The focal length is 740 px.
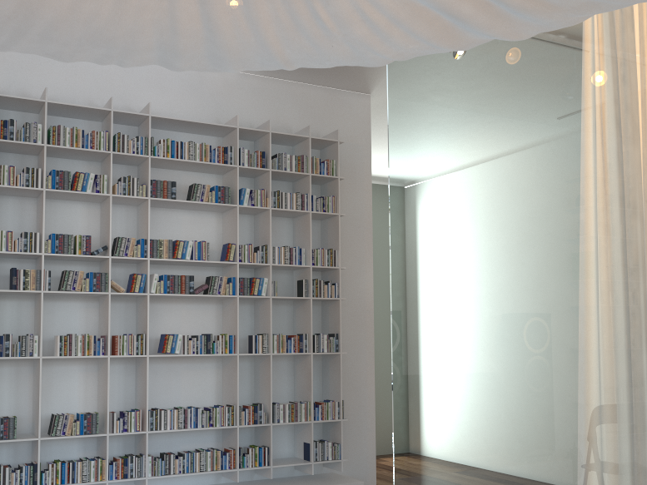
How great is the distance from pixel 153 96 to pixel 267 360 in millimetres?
1655

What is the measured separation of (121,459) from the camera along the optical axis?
3705mm

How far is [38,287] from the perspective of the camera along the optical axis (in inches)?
142

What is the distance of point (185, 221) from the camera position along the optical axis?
4.25 metres

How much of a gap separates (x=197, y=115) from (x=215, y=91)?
0.63 ft

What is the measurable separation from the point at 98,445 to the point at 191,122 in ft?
6.01

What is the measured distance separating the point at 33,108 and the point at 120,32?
11.2 feet

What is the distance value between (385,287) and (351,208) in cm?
288

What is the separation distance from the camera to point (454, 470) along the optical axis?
1.91 m

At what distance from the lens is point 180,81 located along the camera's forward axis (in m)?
4.35

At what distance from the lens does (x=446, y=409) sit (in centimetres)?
195

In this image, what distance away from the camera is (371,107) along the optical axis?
528cm

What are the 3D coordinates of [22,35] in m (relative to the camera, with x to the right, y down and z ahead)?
(-0.30, -0.21, 0.74)

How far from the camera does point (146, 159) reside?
3.99m

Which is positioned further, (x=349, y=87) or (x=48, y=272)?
(x=349, y=87)

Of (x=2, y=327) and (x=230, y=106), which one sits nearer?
(x=2, y=327)

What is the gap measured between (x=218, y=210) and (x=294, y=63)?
11.3ft

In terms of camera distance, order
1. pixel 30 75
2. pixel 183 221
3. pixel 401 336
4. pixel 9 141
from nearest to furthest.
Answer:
pixel 401 336
pixel 9 141
pixel 30 75
pixel 183 221

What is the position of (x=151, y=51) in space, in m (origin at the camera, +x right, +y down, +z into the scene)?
(-0.19, -0.21, 0.82)

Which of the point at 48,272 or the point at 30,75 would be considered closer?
the point at 48,272

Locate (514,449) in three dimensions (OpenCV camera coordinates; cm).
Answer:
(45, 49, 173)

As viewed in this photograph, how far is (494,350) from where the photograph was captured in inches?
71.5

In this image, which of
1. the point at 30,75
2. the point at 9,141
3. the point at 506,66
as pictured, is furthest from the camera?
the point at 30,75
